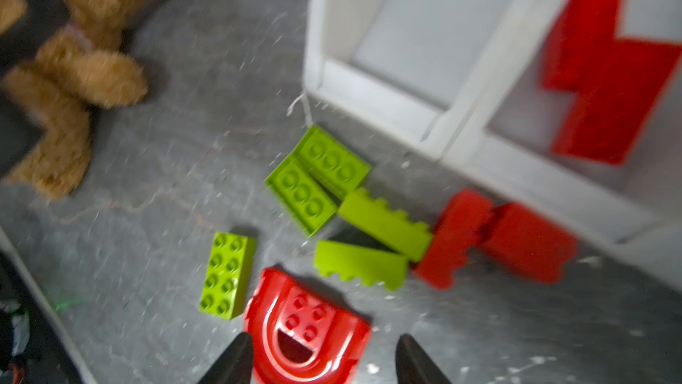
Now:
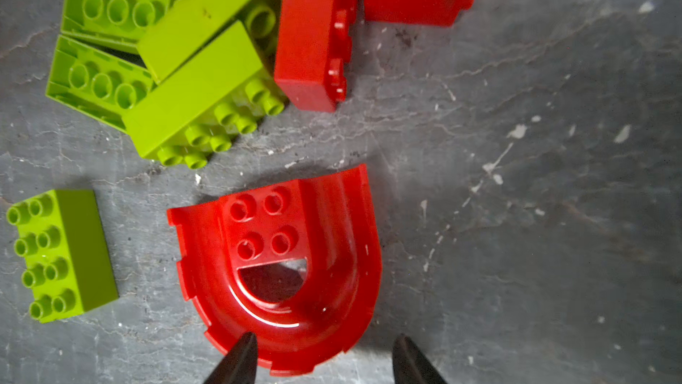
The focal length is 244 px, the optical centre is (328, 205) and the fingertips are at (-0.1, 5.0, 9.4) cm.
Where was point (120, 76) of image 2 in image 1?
[313, 194]
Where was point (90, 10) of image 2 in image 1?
[312, 153]
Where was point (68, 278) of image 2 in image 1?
[230, 294]
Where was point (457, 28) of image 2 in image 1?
[525, 281]
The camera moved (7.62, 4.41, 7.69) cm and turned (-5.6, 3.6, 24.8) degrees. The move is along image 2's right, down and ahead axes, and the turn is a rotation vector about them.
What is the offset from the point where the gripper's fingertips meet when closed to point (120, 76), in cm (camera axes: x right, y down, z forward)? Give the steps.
Same point in image 1: (313, 194)
Lens distortion: small
Corrected for the turn = (313, 194) rotated by (5.6, -3.6, -24.8) degrees = (289, 181)
Parallax in x = 289 - 120 = 169 px
Pixels from centre = 289 - 328 = -39 px
Depth = (focal length · move right - pixels from centre · move ahead) / parallax = (244 · 7.62 - (-39) · 7.69) / 169 = (1859.28 - (-299.91)) / 169 = 2159.19 / 169 = 12.8 cm
Right of the camera ≈ -10.9 cm
Down from the camera ≈ -6.4 cm
From the fingertips = (right, down, depth) - fingertips = (-10.9, -6.4, 12.8) - (-0.1, 5.0, 9.4) = (-10.8, -11.4, 3.4) cm
Would the fingertips close on that exact spot? no
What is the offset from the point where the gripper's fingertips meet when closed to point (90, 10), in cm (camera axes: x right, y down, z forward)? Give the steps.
Same point in image 1: (312, 153)
Lens distortion: small
Corrected for the turn = (312, 153) rotated by (5.6, -3.6, -24.8) degrees = (270, 143)
Parallax in x = 270 - 90 = 180 px
Pixels from centre = 270 - 328 = -58 px
Depth = (focal length · move right - pixels from centre · move ahead) / parallax = (244 · 7.62 - (-58) · 7.69) / 180 = (1859.28 - (-446.02)) / 180 = 2305.3 / 180 = 12.8 cm
Right of the camera ≈ -12.5 cm
Down from the camera ≈ -9.7 cm
From the fingertips = (right, down, depth) - fingertips = (-12.5, -9.7, 12.8) - (-0.1, 5.0, 9.4) = (-12.4, -14.7, 3.4) cm
Would the fingertips close on that exact spot? no
